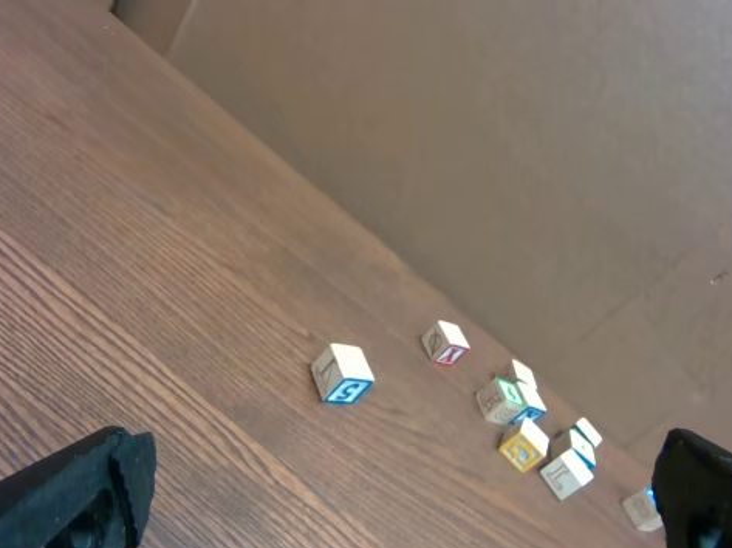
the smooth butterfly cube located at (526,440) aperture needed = 4 cm
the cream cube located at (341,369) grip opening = 4 cm
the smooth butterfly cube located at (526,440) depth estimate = 44 cm
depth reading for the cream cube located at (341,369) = 35 cm
